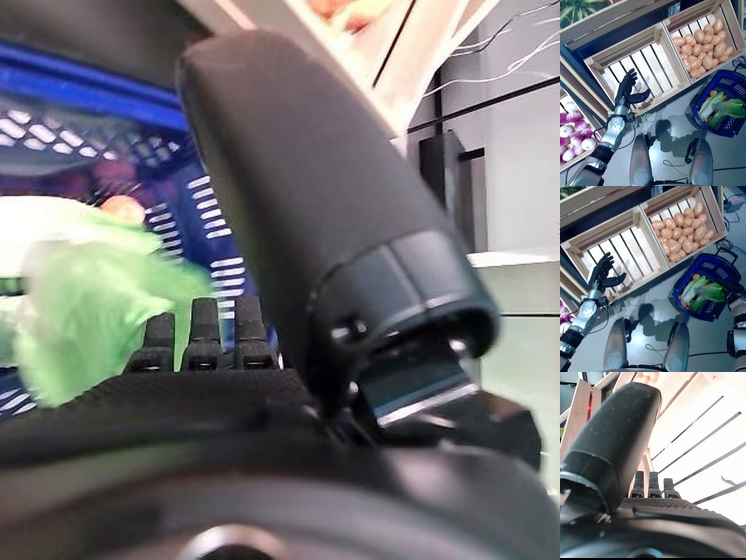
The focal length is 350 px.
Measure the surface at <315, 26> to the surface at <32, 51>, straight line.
Approx. 7 inches
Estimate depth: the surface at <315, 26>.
Approx. 9 inches
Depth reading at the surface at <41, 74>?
Approx. 9 inches
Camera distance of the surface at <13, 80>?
Approx. 8 inches
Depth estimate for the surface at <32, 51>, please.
Approx. 8 inches
